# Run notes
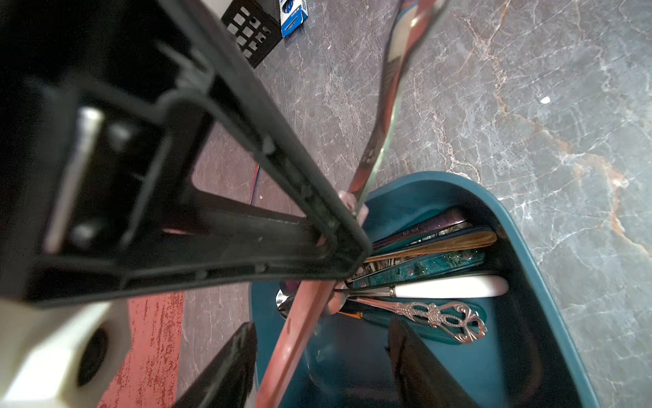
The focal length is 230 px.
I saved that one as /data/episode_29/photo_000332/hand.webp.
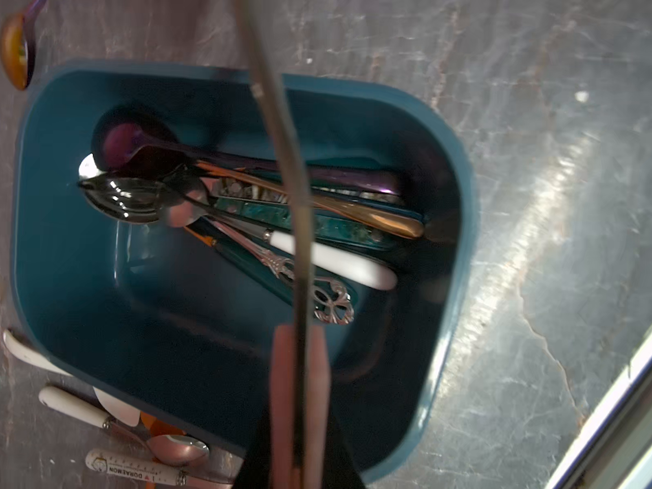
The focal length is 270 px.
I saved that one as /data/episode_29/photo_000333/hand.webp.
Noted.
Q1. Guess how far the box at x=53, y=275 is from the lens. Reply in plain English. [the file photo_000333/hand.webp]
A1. That's 6.6 inches.

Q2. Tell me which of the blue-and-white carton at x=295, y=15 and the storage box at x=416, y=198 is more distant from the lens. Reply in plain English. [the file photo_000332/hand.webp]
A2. The blue-and-white carton, I'd say.

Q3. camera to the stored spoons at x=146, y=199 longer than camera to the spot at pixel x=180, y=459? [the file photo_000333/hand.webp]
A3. No.

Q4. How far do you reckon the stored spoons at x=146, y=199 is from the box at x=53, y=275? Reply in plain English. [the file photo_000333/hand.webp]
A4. Roughly 3.2 inches in a straight line.

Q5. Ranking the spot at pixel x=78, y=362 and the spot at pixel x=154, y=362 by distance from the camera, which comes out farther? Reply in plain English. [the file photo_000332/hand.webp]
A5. The spot at pixel x=154, y=362 is the more distant one.

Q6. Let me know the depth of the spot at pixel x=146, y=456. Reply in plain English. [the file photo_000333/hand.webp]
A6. Close to 8.4 inches.

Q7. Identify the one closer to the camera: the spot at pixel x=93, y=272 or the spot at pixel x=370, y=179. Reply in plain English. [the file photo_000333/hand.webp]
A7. The spot at pixel x=370, y=179, I think.

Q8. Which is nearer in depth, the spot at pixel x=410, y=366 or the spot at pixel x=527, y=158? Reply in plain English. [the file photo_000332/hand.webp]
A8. The spot at pixel x=410, y=366 is closer.

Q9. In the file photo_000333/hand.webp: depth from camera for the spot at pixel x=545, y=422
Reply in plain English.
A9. Its depth is about 6.7 inches.

